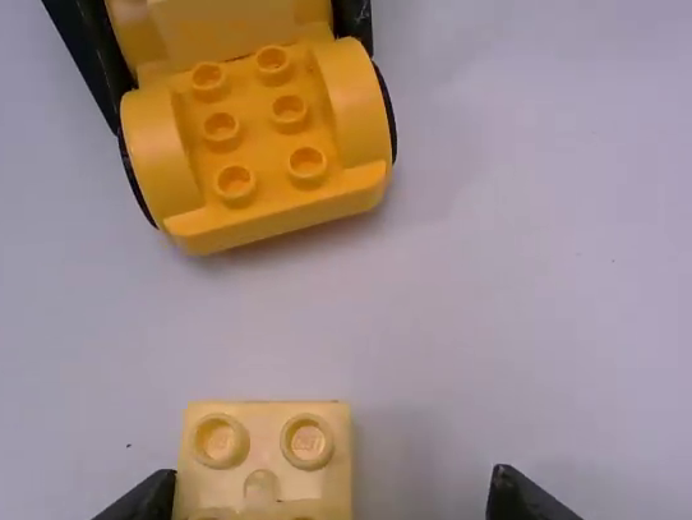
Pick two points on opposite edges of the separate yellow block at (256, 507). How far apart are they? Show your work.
Physical size: about 3.1 cm
Edge pixels: (174, 507), (350, 507)
Size in pixels = 350 - 174 = 176 px
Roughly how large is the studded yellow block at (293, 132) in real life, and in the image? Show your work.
Physical size: about 5.6 cm
Edge pixels: (135, 176), (385, 108)
Size in pixels = sqrt((385 - 135)^2 + (176 - 108)^2) = 259 px
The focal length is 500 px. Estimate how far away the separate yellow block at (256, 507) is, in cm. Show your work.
Distance = focal length * physical size / size in pixels = 500 * 3.1 / 176 = 8.8 cm
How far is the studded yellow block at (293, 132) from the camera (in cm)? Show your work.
Distance = focal length * physical size / size in pixels = 500 * 5.6 / 259 = 10.8 cm
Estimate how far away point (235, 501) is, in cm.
8.8
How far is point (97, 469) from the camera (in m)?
0.111
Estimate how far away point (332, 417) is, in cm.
9.3
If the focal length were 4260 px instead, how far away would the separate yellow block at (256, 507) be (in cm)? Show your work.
Distance = focal length * physical size / size in pixels = 4260 * 3.1 / 176 = 75.0 cm
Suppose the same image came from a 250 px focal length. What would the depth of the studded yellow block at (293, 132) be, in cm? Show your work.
Distance = focal length * physical size / size in pixels = 250 * 5.6 / 259 = 5.4 cm
